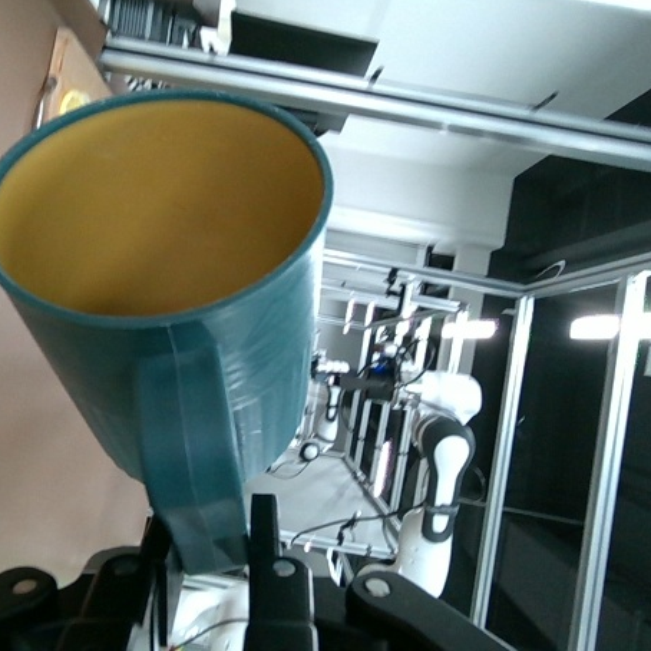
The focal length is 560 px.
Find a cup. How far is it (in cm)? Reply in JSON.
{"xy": [151, 227], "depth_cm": 17.1}
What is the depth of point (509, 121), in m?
0.744
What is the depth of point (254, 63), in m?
0.777
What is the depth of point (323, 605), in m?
0.113
